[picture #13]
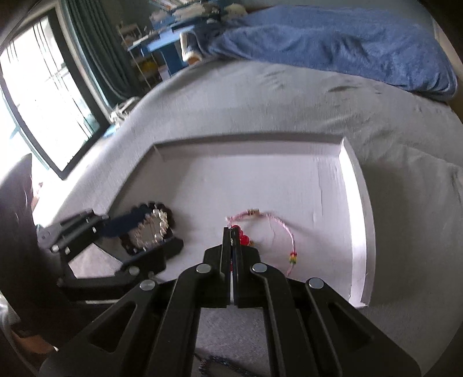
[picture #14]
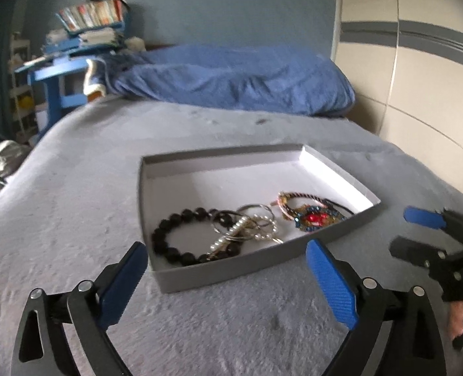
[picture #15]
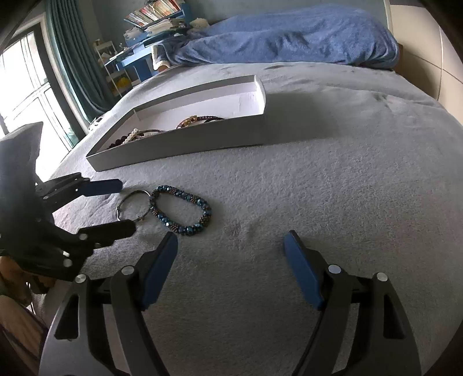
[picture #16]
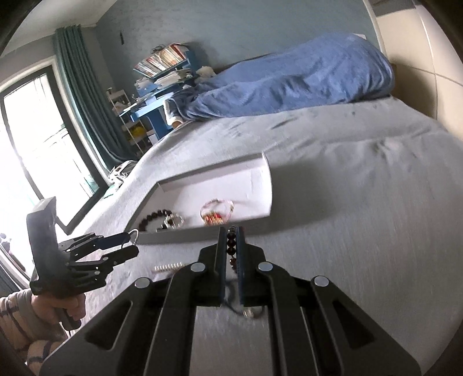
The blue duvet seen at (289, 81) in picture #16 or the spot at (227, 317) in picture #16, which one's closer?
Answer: spot at (227, 317) in picture #16
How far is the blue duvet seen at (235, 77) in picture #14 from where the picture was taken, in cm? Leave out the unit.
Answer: 85
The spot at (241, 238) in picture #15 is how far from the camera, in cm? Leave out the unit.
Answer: 12
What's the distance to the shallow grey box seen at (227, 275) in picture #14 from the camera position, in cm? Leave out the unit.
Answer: 16
